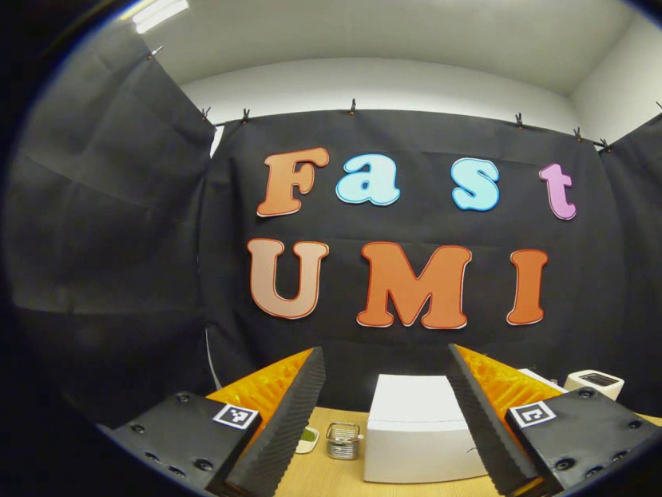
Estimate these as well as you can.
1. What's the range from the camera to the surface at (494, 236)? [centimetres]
Approx. 71cm
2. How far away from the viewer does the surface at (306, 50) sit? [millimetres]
Approx. 1783mm
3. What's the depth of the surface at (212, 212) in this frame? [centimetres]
Approx. 97cm
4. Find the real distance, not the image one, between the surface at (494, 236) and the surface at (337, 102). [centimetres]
Approx. 98cm
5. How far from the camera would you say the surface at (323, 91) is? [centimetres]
Approx. 177cm
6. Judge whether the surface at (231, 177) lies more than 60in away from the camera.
Nope
